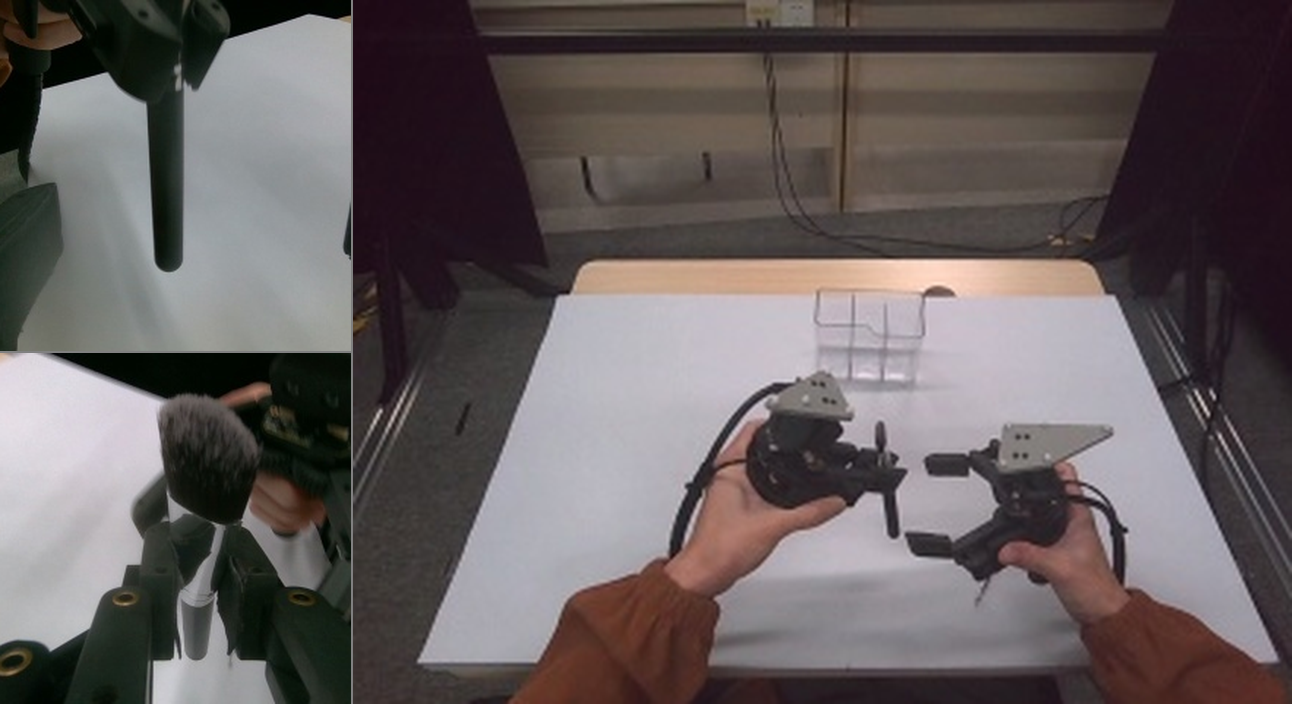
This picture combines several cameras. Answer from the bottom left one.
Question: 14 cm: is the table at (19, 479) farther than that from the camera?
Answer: Yes

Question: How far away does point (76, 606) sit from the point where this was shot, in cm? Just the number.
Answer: 24.0

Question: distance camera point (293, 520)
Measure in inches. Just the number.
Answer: 9.1

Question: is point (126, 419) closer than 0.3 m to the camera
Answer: No

